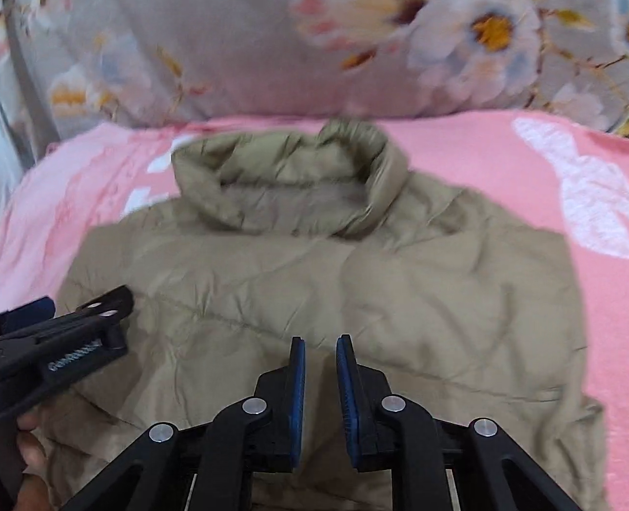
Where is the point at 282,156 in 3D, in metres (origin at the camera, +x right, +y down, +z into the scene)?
(-0.035, -0.108, 0.315)

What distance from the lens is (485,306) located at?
15.1cm

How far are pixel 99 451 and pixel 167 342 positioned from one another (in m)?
0.089

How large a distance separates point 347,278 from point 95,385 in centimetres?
17.4

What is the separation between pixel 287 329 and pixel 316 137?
236 millimetres

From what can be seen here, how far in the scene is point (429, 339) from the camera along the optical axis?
5.44 inches

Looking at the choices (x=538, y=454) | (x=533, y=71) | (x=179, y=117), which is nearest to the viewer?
(x=538, y=454)

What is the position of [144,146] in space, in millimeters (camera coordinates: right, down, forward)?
(-307, -202, 461)

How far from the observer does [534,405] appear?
112 mm

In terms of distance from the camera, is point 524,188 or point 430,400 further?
point 524,188

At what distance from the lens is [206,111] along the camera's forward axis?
0.476m

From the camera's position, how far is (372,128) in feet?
0.760

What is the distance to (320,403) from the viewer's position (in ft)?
0.400

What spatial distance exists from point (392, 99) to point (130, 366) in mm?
454

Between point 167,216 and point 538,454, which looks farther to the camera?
point 167,216

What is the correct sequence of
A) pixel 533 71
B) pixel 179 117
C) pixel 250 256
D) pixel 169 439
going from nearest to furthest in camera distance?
pixel 169 439 → pixel 250 256 → pixel 533 71 → pixel 179 117

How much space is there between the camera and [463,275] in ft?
0.554

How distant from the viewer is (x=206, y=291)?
0.569ft

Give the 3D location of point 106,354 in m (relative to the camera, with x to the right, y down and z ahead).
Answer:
(-0.083, 0.038, 0.095)

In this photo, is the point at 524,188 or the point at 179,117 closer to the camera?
the point at 524,188

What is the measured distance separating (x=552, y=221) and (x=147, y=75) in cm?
61.8

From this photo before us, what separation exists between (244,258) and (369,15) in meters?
0.331

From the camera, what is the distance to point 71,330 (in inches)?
3.39
